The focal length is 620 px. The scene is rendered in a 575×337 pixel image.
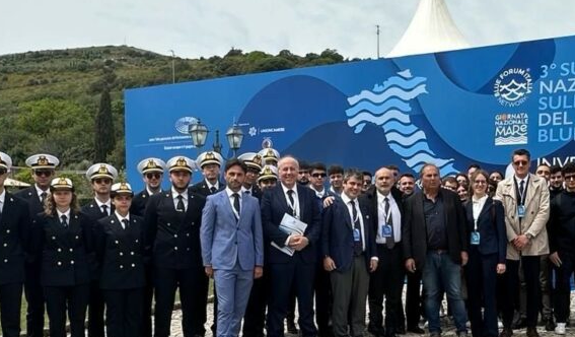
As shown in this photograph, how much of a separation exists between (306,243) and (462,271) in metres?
1.84

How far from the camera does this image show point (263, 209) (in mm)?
5764

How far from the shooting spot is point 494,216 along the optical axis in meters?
6.04

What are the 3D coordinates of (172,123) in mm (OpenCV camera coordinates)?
(-2707, -1067, 14948)

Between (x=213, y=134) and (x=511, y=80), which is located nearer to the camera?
(x=511, y=80)

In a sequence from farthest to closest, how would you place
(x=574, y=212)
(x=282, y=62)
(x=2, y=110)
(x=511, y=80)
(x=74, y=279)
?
(x=2, y=110) → (x=282, y=62) → (x=511, y=80) → (x=574, y=212) → (x=74, y=279)

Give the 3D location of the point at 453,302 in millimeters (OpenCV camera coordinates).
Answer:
(1654, 1337, 6058)

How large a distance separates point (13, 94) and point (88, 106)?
19.9 metres

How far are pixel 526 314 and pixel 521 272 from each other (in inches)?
17.7

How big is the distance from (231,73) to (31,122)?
26938 mm

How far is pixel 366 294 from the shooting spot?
19.6ft

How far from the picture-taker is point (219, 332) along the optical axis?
5.36m

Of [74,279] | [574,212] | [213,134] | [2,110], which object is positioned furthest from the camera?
[2,110]

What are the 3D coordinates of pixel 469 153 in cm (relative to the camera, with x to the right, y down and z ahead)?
(308, -25, 1037)

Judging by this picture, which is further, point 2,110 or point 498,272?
point 2,110

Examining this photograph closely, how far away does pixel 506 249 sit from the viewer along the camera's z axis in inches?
238

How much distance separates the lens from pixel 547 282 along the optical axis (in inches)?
259

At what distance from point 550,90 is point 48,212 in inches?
298

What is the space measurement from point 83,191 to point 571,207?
2740cm

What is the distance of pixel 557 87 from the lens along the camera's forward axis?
9.40 metres

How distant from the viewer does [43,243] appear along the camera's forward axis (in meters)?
5.21

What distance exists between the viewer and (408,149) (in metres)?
11.2

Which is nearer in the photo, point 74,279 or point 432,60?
point 74,279
